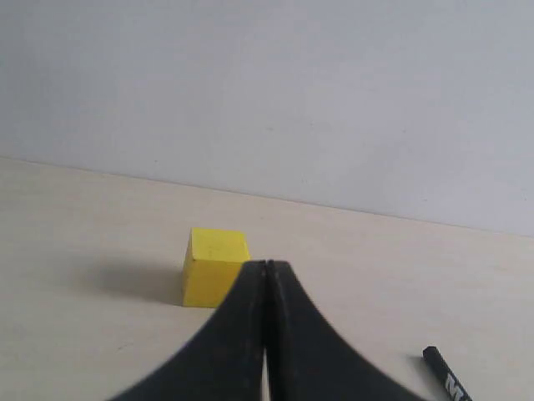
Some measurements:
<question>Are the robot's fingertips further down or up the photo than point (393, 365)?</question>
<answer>Up.</answer>
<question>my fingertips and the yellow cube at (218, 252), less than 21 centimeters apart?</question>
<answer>No.</answer>
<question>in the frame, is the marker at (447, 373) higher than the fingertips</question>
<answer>No.</answer>
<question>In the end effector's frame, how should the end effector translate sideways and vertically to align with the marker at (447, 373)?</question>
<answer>17.5 centimeters to the right, 24.4 centimeters down.</answer>
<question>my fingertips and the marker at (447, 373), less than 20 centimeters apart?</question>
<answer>No.</answer>
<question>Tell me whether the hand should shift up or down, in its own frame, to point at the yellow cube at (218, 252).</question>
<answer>Down.</answer>
